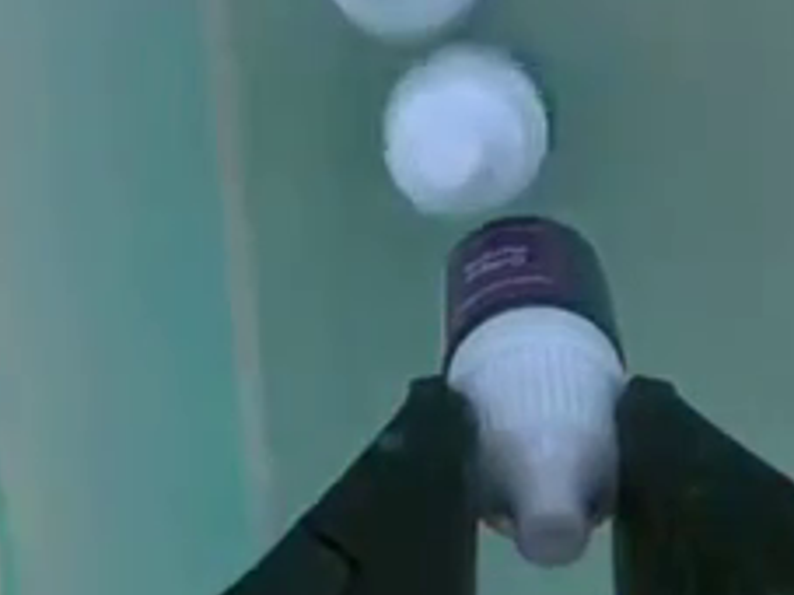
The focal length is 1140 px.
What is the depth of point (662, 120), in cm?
15.2
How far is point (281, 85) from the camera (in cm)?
15.6
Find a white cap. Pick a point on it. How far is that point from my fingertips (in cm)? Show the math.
Where the fingertips would meet: pixel (531, 472), depth ~ 10.9 cm
White cap: pixel (463, 124), depth ~ 11.2 cm
Ahead = object depth - fingertip depth = 11.2 - 10.9 = 0.3 cm
Right of the fingertips ~ -0.6 cm
Down from the fingertips ~ -3.4 cm
Straight-line distance = sqrt(ahead**2 + right**2 + down**2) = sqrt(0.3**2 + (-0.6)**2 + (-3.4)**2) = 3.5 cm
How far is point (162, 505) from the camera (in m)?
0.176
